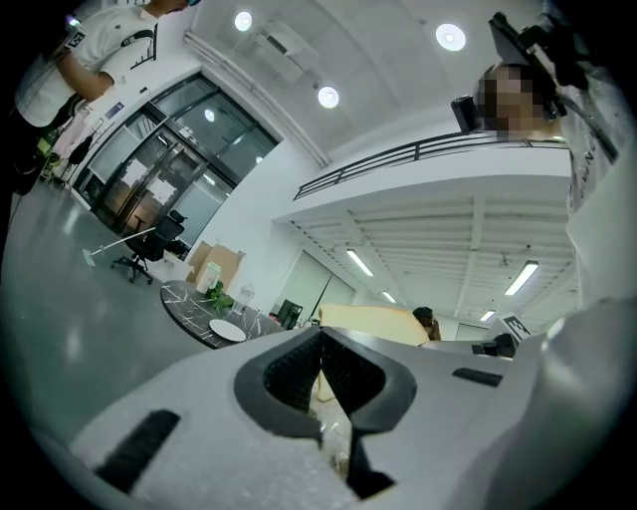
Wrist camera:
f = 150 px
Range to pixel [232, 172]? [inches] Roughly 125.9 in from the viewpoint.
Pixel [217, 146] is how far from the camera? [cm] Roughly 290.1 cm.
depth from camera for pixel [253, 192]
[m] Roughly 3.408 m from the viewpoint.
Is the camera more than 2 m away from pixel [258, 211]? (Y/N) Y
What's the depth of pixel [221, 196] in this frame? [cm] The depth is 317.9 cm.
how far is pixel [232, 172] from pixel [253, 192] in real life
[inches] Just about 30.5 in.
